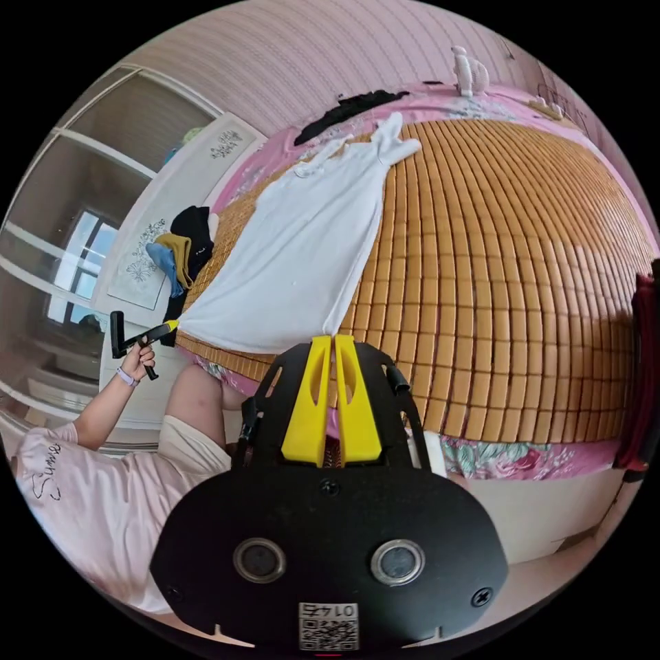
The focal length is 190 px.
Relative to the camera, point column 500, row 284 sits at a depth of 20 cm.
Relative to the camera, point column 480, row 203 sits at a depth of 24 cm.
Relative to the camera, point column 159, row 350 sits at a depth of 110 cm.
